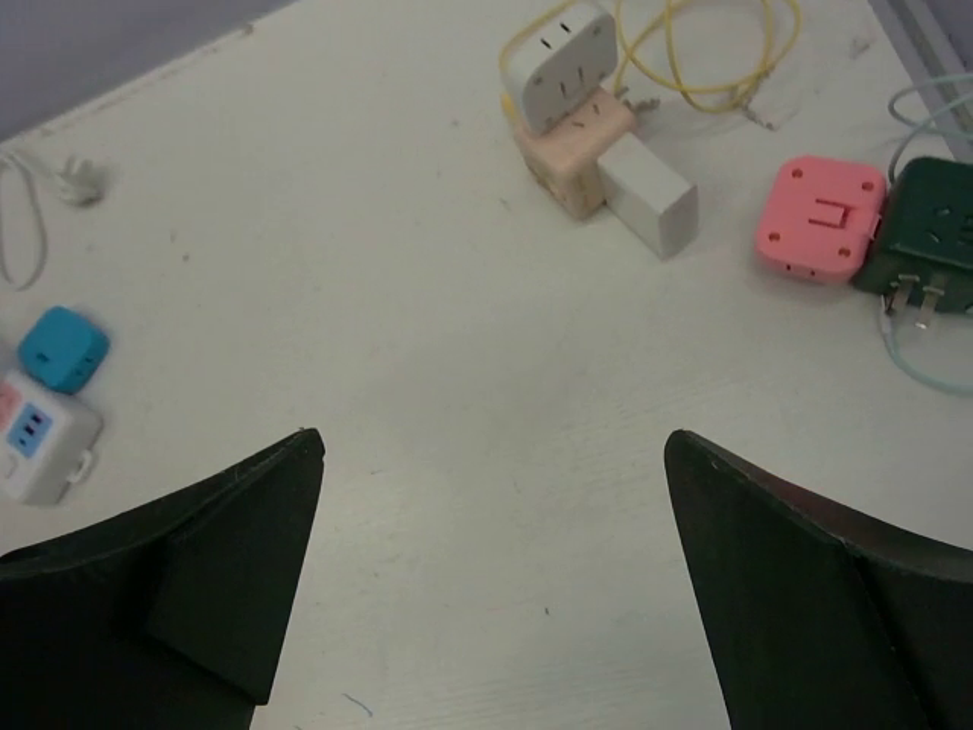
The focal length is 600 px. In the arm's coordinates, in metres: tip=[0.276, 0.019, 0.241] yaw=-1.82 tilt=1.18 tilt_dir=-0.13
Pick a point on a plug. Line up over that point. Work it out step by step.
Plug: at (558, 64)
Going straight down, the gripper lands at: (607, 507)
Gap right in the image ≈ 0.001 m
Gap up in the image ≈ 0.219 m
Image right, in the arm's axes = (cos(yaw), sin(yaw)) = (cos(-1.82), sin(-1.82)) = (-0.247, -0.969)
Image up, in the arm's axes = (-sin(yaw), cos(yaw)) = (0.969, -0.247)
Move = gap right × image right + gap up × image up = 0.001 × (-0.247, -0.969) + 0.219 × (0.969, -0.247) = (0.212, -0.055) m
Target = tip + move = (0.276, 0.019) + (0.212, -0.055) = (0.488, -0.036) m
Distance to move = √(0.212² + (-0.055)²) = 0.219 m
Lined up before moving (within 0.02 m)? 0.219 ≥ 0.02, so no
